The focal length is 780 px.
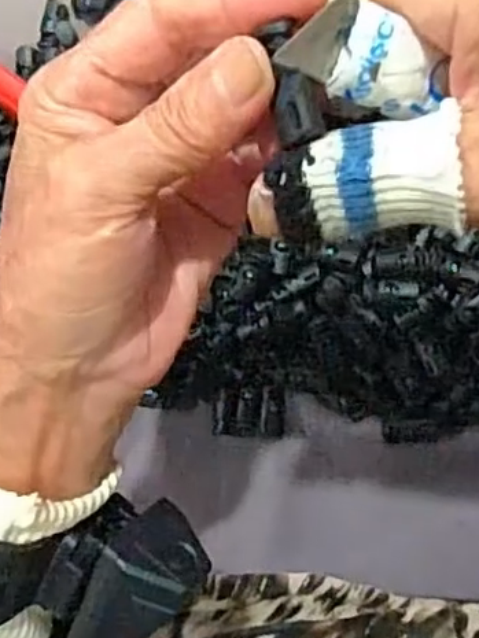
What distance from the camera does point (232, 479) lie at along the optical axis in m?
0.425

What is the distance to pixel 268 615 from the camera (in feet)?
1.347

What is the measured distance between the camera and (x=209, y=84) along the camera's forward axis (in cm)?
18.2

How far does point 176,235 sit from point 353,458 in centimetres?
22.6

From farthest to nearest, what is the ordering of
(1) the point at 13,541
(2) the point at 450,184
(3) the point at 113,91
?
(1) the point at 13,541 → (3) the point at 113,91 → (2) the point at 450,184

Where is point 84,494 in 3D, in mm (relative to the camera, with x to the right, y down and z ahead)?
(-51, 58, 250)

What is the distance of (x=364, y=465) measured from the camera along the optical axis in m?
0.415

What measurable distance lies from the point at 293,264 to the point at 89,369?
0.204m

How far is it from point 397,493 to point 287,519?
6.0 centimetres

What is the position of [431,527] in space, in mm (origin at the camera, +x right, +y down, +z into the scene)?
(101, 110, 411)

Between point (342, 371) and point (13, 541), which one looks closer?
point (13, 541)

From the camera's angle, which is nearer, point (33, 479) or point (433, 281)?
point (33, 479)

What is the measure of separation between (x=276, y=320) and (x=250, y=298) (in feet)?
0.059

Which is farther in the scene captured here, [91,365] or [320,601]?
[320,601]

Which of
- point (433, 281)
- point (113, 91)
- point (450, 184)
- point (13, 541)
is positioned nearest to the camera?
point (450, 184)

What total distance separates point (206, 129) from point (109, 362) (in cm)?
7.1

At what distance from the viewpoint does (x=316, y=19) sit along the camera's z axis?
0.562 feet

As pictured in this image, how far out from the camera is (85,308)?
0.637 feet

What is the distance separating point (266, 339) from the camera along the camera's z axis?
0.403m

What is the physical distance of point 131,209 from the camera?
0.187 meters

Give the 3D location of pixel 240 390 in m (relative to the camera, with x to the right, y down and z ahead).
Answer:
(0.000, 0.038, 0.413)

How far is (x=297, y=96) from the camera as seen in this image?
17.7 cm

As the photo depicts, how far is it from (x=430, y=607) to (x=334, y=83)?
10.89 inches
